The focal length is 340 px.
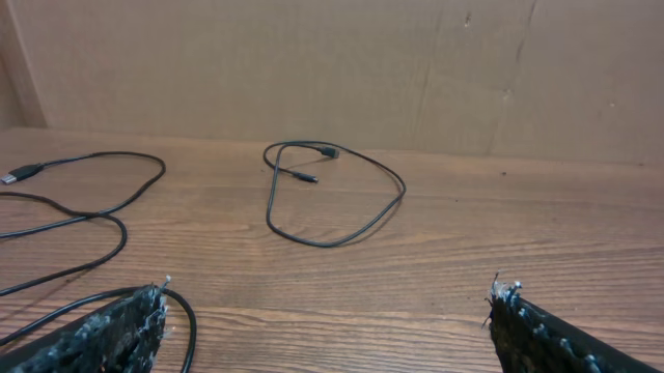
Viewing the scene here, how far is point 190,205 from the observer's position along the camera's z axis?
42.9 centimetres

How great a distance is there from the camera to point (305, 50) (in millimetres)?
554

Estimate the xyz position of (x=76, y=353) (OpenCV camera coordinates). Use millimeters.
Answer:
(-49, 32, 63)

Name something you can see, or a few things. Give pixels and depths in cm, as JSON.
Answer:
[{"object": "brown cardboard wall", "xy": [416, 72], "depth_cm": 57.1}, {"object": "silver USB plug", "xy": [21, 173], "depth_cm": 45.4}]

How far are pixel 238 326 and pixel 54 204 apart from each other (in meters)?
0.304

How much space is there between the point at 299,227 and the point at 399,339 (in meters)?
0.176

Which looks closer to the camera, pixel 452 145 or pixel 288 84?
pixel 288 84

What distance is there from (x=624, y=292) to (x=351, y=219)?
0.300 metres

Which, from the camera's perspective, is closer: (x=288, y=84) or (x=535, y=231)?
(x=535, y=231)

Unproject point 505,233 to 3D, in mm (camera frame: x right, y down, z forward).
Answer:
(218, 59, 424)

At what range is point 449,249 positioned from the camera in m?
0.390

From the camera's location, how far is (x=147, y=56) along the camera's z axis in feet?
1.826

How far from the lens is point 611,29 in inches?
21.24

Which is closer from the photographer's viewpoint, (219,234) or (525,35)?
(219,234)

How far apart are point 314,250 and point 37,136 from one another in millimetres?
559

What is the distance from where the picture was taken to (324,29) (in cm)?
53.8

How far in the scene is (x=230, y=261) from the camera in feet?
1.143

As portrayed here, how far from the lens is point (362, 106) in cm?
59.9
